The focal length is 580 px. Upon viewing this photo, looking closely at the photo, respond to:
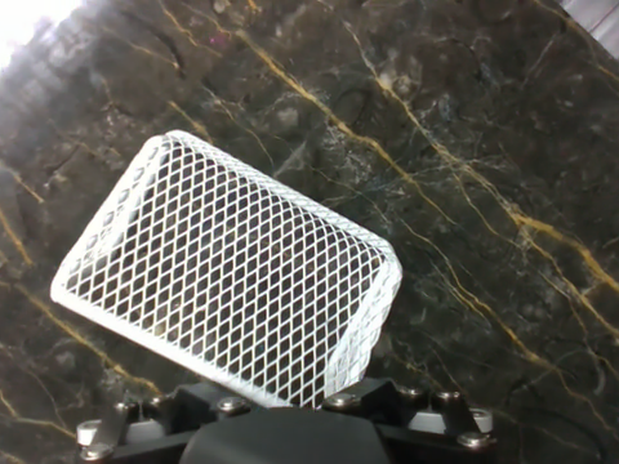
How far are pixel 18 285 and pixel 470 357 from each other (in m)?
0.203

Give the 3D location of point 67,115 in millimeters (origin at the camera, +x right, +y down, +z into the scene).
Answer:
(-103, -50, 246)

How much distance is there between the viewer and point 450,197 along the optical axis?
252 millimetres

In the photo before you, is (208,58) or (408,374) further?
(408,374)

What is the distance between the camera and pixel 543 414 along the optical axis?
0.874 ft

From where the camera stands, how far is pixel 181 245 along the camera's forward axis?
25.3 centimetres

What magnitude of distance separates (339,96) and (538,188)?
93mm

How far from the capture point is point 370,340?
0.848ft

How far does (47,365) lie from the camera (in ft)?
0.858

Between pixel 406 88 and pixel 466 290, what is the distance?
0.091m

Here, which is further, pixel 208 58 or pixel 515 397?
pixel 515 397

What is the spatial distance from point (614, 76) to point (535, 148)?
4.3cm

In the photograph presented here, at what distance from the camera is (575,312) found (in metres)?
0.260

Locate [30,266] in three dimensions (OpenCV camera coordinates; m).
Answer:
(-0.123, 0.015, 0.255)

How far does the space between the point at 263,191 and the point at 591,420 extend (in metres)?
0.179

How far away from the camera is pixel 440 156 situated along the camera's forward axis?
24.9 centimetres

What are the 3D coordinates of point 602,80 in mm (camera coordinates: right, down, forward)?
(121, -63, 245)

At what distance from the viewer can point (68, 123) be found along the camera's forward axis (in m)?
0.246

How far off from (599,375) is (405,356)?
86 mm

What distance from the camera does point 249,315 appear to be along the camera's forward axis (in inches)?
10.11
